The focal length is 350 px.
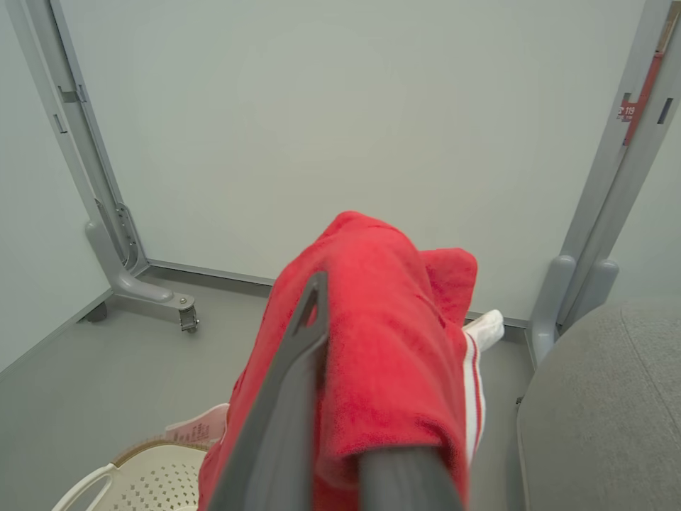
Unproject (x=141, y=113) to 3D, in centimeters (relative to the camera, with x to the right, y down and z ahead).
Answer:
(-40.6, -29.0, 68.4)

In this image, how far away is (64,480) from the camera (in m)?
0.51

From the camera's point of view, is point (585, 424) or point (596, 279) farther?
point (596, 279)

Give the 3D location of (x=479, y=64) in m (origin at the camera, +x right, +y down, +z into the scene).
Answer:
(0.202, -0.278, 0.508)

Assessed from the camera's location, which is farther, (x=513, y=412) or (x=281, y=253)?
(x=281, y=253)

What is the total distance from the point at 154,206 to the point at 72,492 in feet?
2.00

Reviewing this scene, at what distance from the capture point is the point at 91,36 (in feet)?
2.04

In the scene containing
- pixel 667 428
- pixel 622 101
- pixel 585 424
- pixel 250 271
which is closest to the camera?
pixel 667 428

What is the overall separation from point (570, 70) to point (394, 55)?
0.25 metres

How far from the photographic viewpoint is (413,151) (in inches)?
23.35

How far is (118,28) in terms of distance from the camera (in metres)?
0.60

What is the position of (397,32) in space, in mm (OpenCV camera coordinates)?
(85, -329, 511)

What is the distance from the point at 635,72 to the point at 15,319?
1.06 m

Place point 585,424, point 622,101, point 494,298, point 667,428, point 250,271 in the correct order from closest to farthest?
point 667,428 → point 585,424 → point 622,101 → point 494,298 → point 250,271

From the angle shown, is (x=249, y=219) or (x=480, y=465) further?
(x=249, y=219)

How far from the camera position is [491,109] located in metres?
0.53

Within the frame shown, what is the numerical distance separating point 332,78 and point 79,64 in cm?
52.9

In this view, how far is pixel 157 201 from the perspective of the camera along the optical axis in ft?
2.60

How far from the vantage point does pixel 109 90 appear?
2.207ft

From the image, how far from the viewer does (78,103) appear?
686mm

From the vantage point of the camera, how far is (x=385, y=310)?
0.281ft

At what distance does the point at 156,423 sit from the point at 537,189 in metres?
0.76

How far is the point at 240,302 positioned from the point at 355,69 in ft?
1.94
